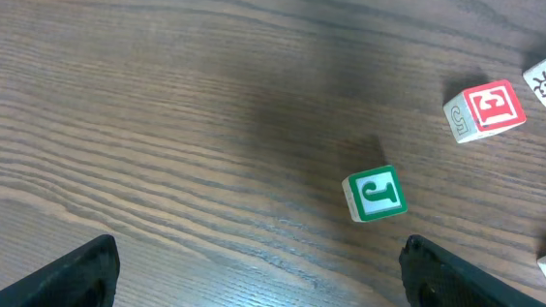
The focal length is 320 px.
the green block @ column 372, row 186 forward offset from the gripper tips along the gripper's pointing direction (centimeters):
9.4
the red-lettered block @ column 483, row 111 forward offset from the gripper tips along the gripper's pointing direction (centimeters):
11.6
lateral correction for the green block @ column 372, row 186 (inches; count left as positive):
-2.9
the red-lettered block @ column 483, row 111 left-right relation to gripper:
right
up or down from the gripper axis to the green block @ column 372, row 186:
down
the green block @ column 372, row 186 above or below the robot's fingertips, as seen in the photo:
above
